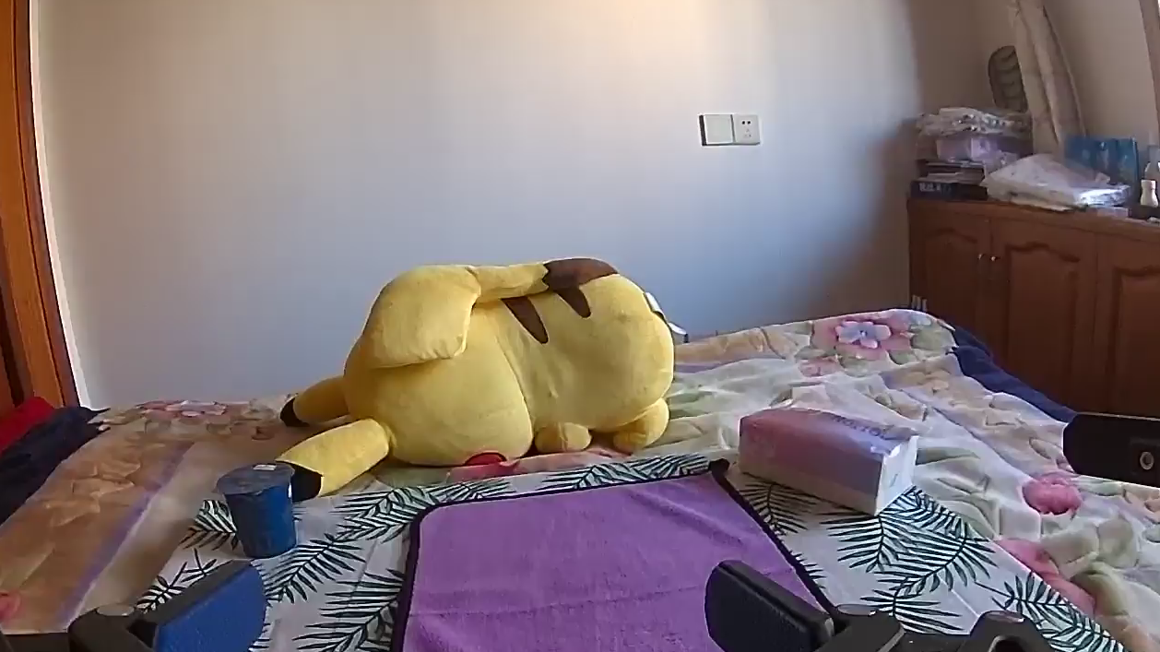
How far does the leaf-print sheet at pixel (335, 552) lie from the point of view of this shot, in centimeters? The leaf-print sheet at pixel (335, 552) sits about 54.9 cm away.
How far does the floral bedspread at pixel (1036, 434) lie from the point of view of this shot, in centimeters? The floral bedspread at pixel (1036, 434) sits about 62.4 cm away.
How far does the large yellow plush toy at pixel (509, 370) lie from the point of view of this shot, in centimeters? The large yellow plush toy at pixel (509, 370) sits about 74.6 cm away.
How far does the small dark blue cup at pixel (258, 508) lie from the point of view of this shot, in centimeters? The small dark blue cup at pixel (258, 508) sits about 53.0 cm away.
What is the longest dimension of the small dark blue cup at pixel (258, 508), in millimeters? around 79 mm
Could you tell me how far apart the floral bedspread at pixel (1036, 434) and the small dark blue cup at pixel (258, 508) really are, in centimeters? It comes to 84.1 cm.
